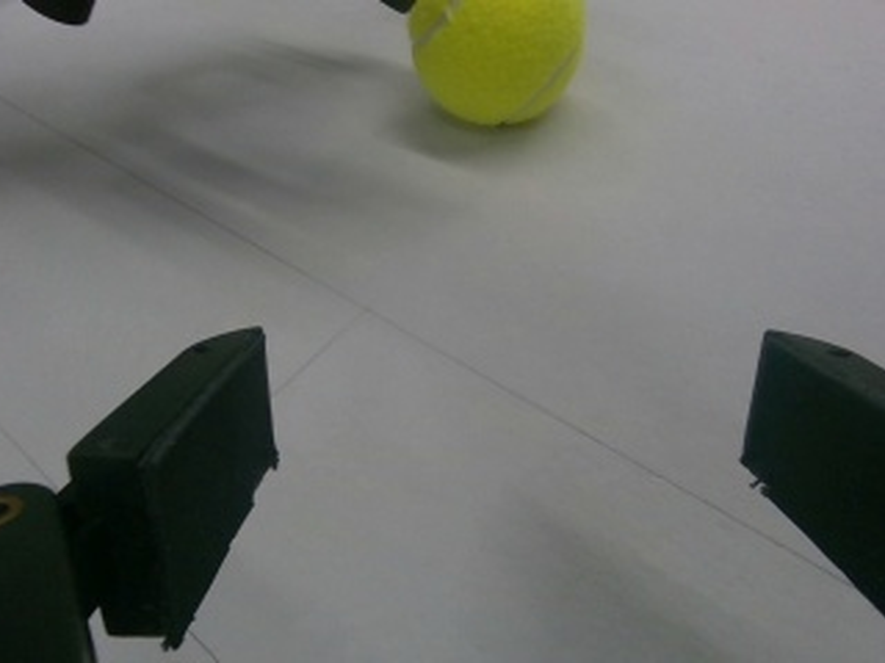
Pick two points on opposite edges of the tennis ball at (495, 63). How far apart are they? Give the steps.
Physical size ≈ 5.9 cm
Edges: (416, 63), (576, 63)
Size in pixels = 576 − 416 = 160 px
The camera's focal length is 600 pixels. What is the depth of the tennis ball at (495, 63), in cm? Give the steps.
Distance = focal length × physical size ÷ size in pixels = 600 × 5.9 ÷ 160 = 22.1 cm
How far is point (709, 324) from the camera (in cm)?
17.8
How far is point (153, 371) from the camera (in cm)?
17.9
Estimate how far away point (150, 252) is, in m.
0.212
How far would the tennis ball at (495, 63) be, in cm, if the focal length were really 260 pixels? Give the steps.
Distance = focal length × physical size ÷ size in pixels = 260 × 5.9 ÷ 160 = 9.6 cm
